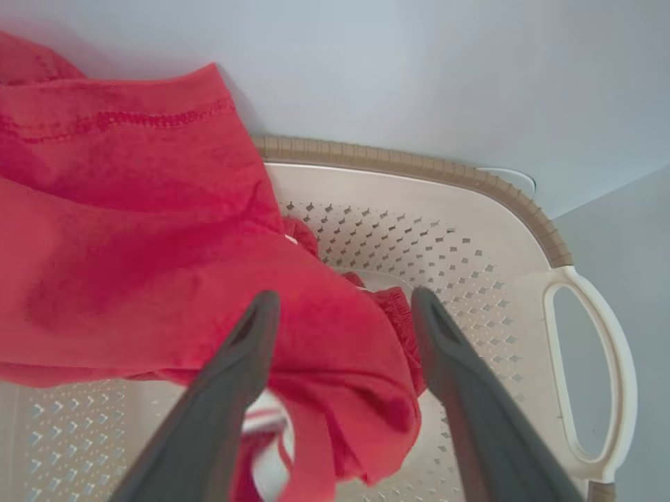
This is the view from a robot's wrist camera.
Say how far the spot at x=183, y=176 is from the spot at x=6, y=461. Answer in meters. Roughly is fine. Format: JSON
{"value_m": 0.16}

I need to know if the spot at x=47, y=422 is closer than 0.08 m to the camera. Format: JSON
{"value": false}

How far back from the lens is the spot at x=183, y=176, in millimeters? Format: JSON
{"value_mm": 155}

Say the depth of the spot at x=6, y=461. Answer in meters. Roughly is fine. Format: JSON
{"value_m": 0.16}

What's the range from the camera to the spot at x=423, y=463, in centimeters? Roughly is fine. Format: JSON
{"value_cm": 25}

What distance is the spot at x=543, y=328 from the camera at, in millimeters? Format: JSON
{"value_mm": 185}

